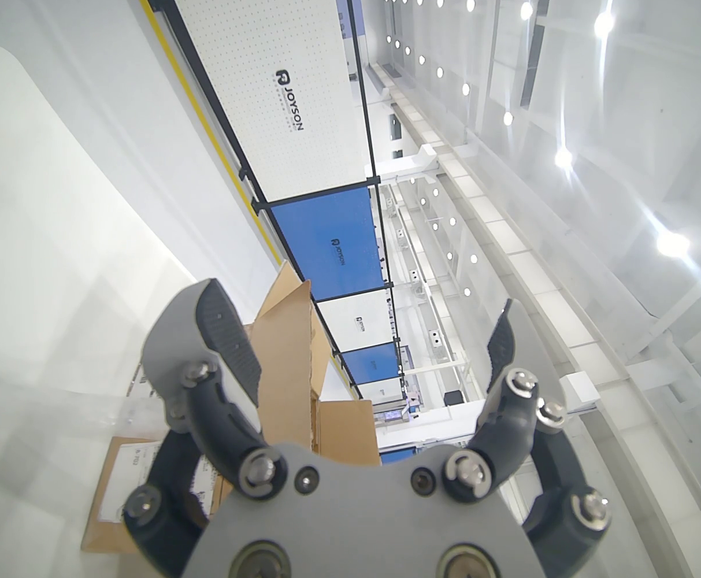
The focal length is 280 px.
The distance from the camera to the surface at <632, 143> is 3.16 metres.
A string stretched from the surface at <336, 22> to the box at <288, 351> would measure 2.17 metres.
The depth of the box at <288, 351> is 0.29 metres.
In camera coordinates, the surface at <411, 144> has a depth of 7.81 metres.
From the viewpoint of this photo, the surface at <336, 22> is 1.62 metres away.
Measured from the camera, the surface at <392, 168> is 7.04 metres away.
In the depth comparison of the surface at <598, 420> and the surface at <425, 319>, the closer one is the surface at <598, 420>.
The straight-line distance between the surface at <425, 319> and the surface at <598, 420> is 4.00 metres.
